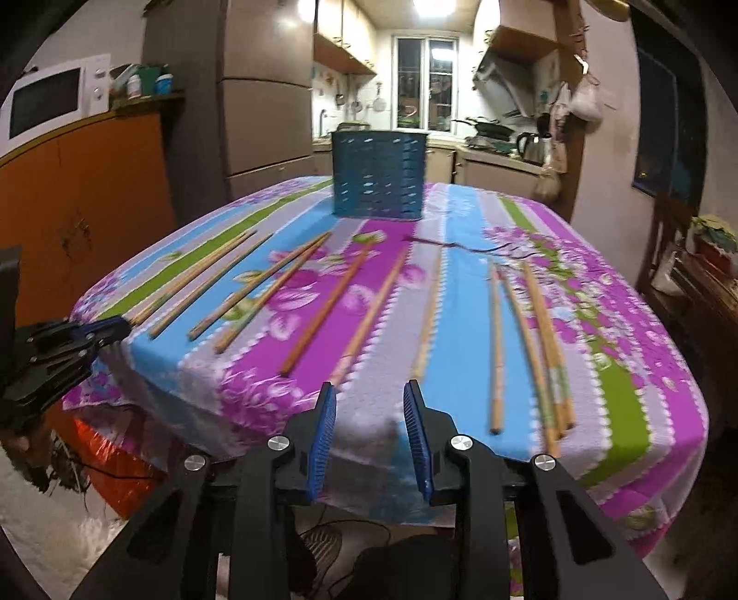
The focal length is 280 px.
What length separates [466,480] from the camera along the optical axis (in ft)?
0.207

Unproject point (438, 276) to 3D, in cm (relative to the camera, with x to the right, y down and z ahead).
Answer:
(7.0, -3.8, 27.5)

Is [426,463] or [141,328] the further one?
[141,328]

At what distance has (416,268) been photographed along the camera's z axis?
0.288 metres

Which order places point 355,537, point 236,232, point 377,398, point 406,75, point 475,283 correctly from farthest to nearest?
point 406,75 > point 355,537 > point 236,232 > point 475,283 > point 377,398

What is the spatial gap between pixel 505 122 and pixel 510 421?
9.683ft

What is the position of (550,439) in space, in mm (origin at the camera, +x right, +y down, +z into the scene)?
(102, 69, 123)

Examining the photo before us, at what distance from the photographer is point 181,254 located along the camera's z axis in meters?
0.347

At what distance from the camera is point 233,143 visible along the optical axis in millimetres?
736

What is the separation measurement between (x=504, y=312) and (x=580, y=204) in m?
1.380

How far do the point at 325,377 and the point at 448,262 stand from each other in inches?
7.82

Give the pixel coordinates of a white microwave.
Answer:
[50,99]

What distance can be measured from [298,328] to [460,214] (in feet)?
1.240

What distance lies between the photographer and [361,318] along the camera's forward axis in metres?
0.220

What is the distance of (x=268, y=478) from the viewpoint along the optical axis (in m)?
0.062

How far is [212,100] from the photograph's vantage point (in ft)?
2.060

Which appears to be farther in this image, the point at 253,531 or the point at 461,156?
the point at 461,156

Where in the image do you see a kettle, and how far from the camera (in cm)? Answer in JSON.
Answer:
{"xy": [532, 145], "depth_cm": 128.6}

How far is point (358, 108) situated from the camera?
2.778 meters
